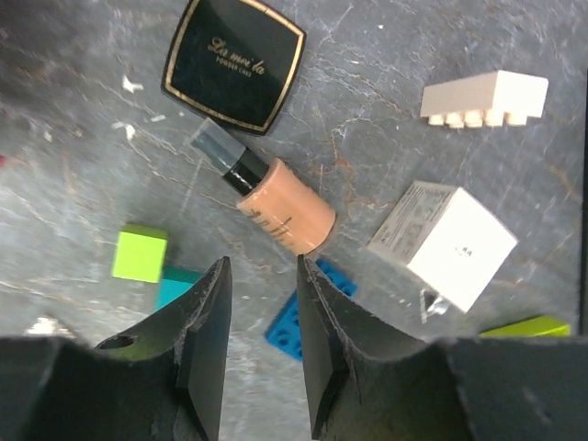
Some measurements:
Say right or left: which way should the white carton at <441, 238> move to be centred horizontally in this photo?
left
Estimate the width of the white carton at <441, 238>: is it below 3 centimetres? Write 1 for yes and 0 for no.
0
